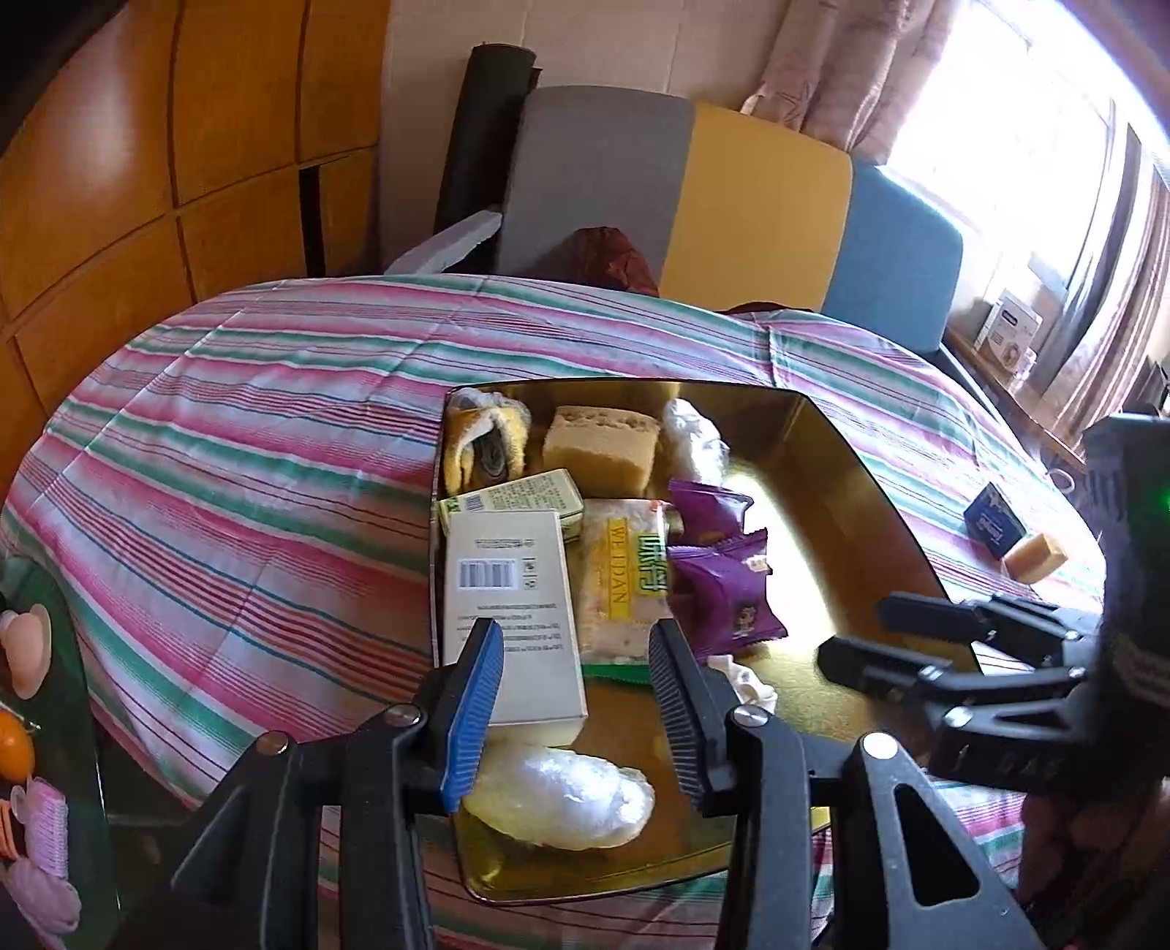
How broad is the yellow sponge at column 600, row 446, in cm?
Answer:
6.6 centimeters
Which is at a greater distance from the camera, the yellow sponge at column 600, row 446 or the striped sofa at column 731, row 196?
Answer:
The striped sofa
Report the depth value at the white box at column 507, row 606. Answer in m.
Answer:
0.170 meters
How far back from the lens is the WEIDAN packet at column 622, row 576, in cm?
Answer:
21.5 centimeters
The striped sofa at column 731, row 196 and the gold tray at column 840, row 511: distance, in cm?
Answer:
82.3 centimeters
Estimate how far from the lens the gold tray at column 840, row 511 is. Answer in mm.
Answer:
292 millimeters
